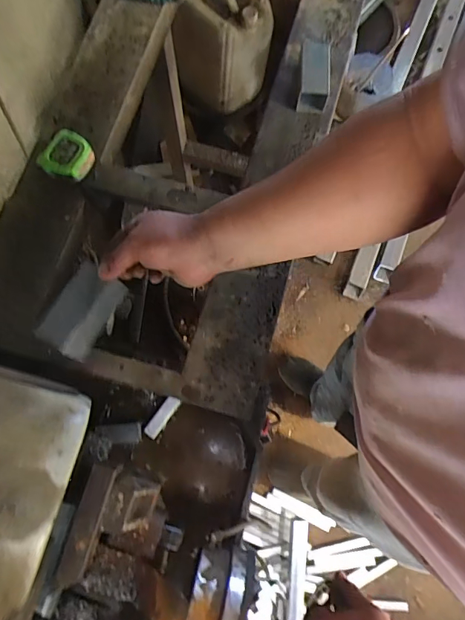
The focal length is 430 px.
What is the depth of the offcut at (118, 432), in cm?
66.0
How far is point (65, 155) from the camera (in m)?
0.56
